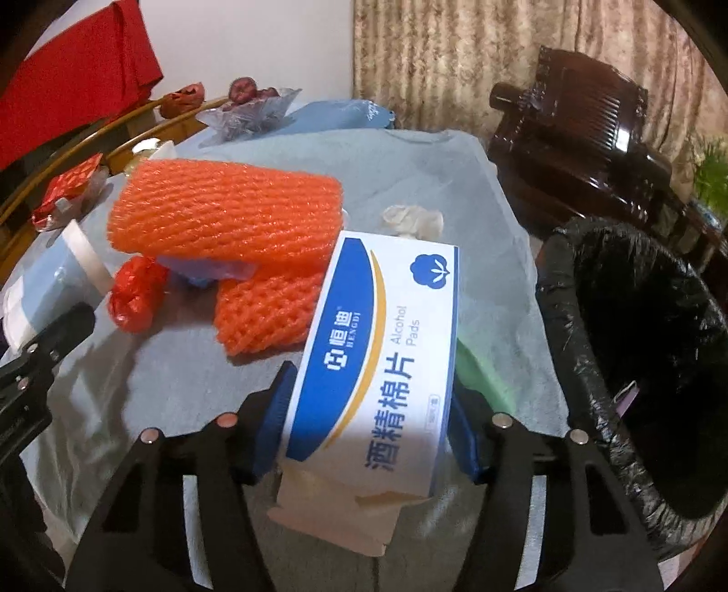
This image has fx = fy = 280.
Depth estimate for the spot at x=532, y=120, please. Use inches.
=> Close to 43.7 in.
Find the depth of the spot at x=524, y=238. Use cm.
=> Roughly 18.5 cm from the viewpoint.
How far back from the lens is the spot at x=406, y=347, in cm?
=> The camera is 9.6 cm from the spot at x=406, y=347.
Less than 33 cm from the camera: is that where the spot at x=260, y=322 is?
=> yes
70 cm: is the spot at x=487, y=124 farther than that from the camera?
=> yes
